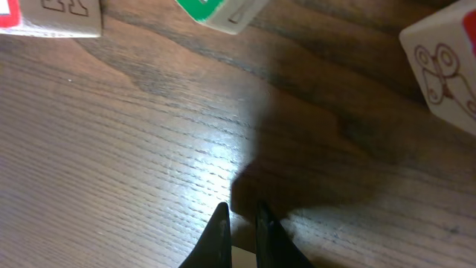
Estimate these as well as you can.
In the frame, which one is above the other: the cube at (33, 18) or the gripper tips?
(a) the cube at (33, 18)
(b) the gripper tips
(a)
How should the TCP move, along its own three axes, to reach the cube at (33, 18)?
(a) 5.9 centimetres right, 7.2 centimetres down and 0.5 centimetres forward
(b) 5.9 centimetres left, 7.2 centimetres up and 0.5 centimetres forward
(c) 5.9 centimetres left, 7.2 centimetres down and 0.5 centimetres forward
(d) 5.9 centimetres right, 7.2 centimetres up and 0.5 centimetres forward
(b)
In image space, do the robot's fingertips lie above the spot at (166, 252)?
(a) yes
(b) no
(a)
